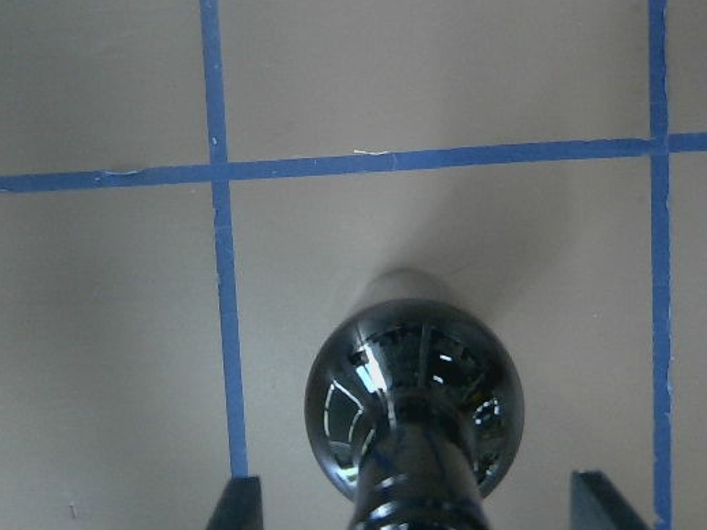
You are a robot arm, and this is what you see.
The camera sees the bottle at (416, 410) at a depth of 6.9 inches.
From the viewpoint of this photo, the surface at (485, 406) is 7.7 inches away.
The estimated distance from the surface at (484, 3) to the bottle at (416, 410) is 9.8 inches.
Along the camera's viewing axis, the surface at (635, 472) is 13.9 inches out.
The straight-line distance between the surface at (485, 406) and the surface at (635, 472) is 8.2 inches.
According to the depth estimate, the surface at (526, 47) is 13.3 inches from the camera.
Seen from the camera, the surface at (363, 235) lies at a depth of 13.9 inches.
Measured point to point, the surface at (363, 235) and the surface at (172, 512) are 7.9 inches apart.
